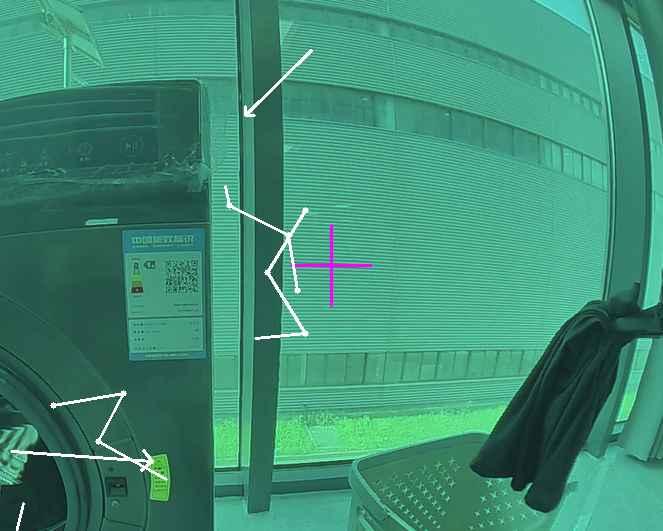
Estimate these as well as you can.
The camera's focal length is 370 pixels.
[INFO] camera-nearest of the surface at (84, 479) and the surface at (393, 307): The surface at (84, 479).
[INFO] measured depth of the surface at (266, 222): 80.0 cm.
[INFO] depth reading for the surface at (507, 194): 117.4 cm.
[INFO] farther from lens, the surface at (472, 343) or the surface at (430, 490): The surface at (472, 343).
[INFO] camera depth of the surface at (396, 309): 104.8 cm.
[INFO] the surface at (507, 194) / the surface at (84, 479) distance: 127.7 cm.
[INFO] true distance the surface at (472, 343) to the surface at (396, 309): 31.4 cm.
